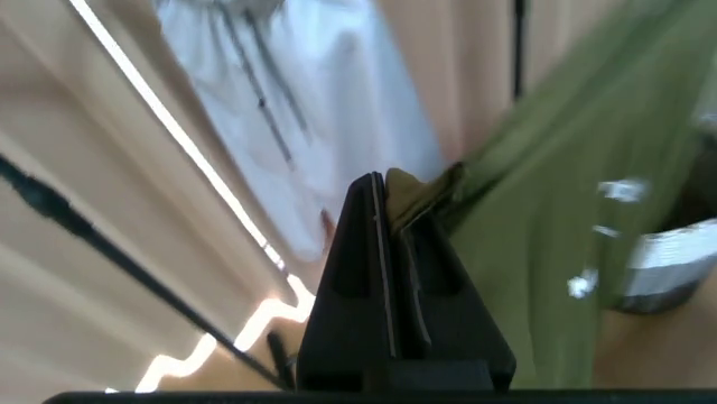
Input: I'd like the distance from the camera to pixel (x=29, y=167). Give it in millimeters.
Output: 647mm
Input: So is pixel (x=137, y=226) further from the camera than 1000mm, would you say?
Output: no
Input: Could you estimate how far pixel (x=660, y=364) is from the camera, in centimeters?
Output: 84.4cm
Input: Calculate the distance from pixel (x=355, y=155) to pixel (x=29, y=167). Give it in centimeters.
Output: 62.6cm
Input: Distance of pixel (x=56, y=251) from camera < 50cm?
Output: no
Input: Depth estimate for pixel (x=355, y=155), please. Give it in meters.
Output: 0.403m
